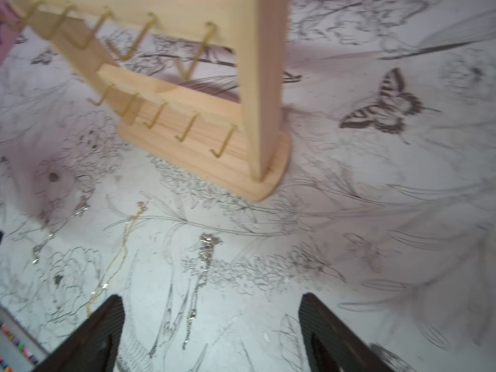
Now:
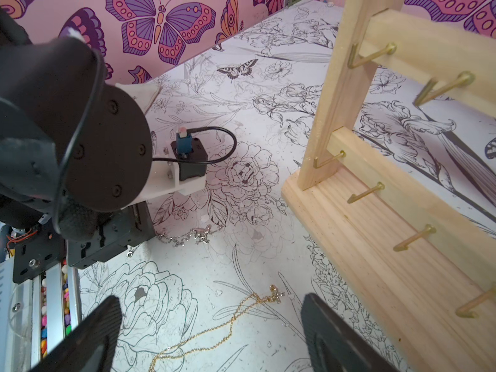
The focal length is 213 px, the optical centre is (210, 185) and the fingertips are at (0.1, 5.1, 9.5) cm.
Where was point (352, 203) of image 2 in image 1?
[161, 112]
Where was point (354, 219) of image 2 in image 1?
[166, 122]
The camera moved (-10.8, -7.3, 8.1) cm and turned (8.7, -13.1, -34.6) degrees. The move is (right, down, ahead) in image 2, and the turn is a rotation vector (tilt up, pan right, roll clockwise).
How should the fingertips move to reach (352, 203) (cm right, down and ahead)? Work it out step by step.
In image 1: (161, 112)
Lens distortion: small
Without the rotation = (161, 112) rotated by (-8.7, 13.1, 34.6) degrees = (247, 145)
Shift in x = 247 - 352 = -105 px
Pixels from centre = 247 - 210 = 37 px
Depth = (focal length * move right - pixels from centre * move ahead) / shift = (213 * (-10.8) - 37 * 8.1) / (-105) = (-2300.4 - 299.7) / (-105) = -2600.1 / (-105) = 24.8 cm
Right of the camera = (x - centre x) * depth / focal length = (352 - 210) * 24.8 / 213 = 16.5 cm
Down from the camera = (y - centre y) * depth / focal length = (203 - 185) * 24.8 / 213 = 2.1 cm
Offset = (right, down, depth) - fingertips = (16.5, 2.1, 24.8) - (0.1, 5.1, 9.5) = (16.4, -3.0, 15.3) cm
Is that point where the fingertips would close? no
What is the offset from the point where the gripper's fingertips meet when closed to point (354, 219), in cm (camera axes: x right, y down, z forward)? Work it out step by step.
In image 1: (166, 122)
Lens distortion: small
Without the rotation = (166, 122) rotated by (-8.7, 13.1, 34.6) degrees = (246, 155)
Shift in x = 246 - 354 = -108 px
Pixels from centre = 246 - 210 = 36 px
Depth = (focal length * move right - pixels from centre * move ahead) / shift = (213 * (-10.8) - 36 * 8.1) / (-108) = (-2300.4 - 291.6) / (-108) = -2592 / (-108) = 24.0 cm
Right of the camera ~ 16.2 cm
Down from the camera ~ 3.5 cm
Offset = (right, down, depth) - fingertips = (16.2, 3.5, 24.0) - (0.1, 5.1, 9.5) = (16.1, -1.6, 14.5) cm
Is that point where the fingertips would close? no
